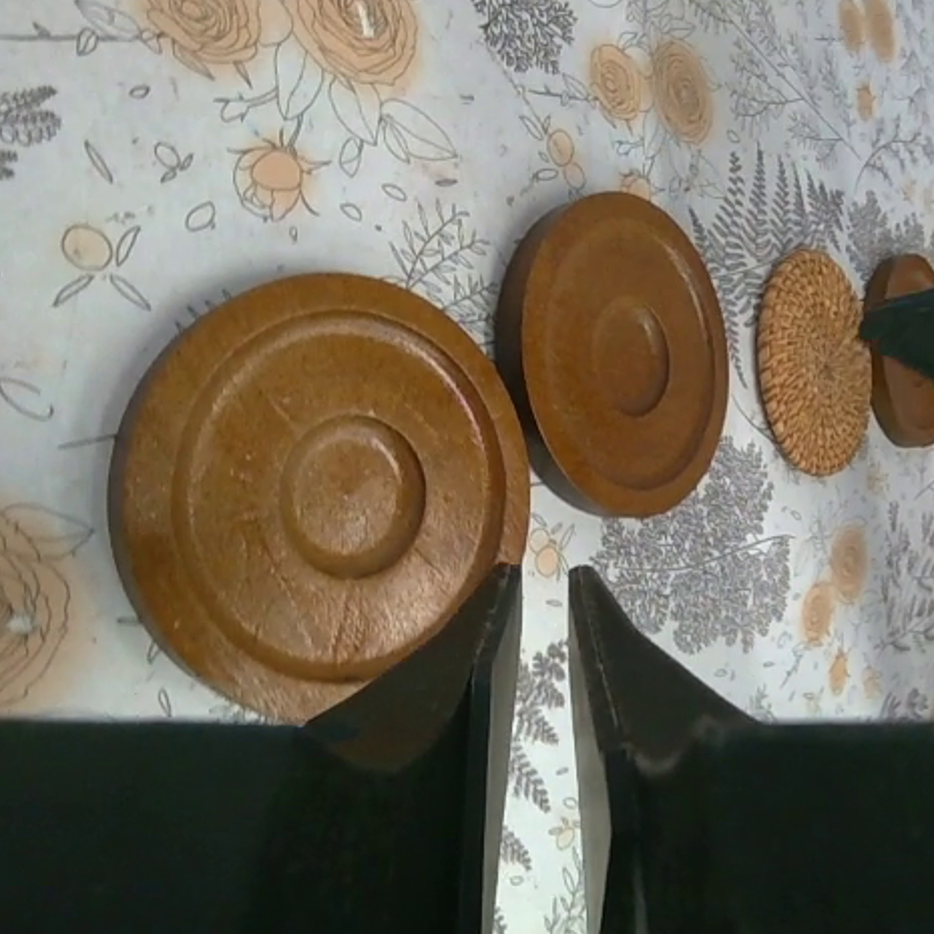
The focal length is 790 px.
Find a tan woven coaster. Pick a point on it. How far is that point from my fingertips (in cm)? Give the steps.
Where the fingertips would meet: at (539, 577), depth ≈ 14.9 cm
Tan woven coaster: at (816, 362), depth ≈ 36.5 cm
Forward = object depth - fingertip depth = 36.5 - 14.9 = 21.6 cm
Right of the fingertips ≈ 12.4 cm
Down from the fingertips ≈ -7.3 cm
Total distance = √(forward² + right² + down²) = √(21.6² + 12.4² + (-7.3)²) = 26.0 cm
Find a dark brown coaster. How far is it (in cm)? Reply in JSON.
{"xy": [912, 408], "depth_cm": 43.4}
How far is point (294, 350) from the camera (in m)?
0.181
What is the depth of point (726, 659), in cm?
31.9
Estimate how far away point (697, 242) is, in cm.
30.9
